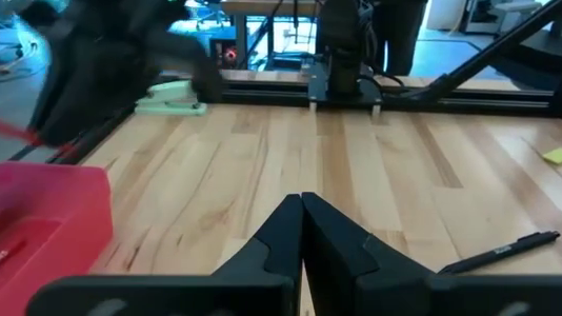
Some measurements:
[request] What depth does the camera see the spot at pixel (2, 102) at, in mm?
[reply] approx. 2509 millimetres
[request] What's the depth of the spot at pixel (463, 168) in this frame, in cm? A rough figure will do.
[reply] approx. 45 centimetres
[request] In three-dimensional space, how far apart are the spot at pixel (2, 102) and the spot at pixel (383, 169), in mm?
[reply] approx. 3109 millimetres
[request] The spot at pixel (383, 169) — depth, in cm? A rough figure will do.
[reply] approx. 44 centimetres
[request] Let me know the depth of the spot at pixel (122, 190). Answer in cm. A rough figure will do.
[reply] approx. 39 centimetres
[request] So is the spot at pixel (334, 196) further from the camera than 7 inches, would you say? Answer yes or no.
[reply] yes
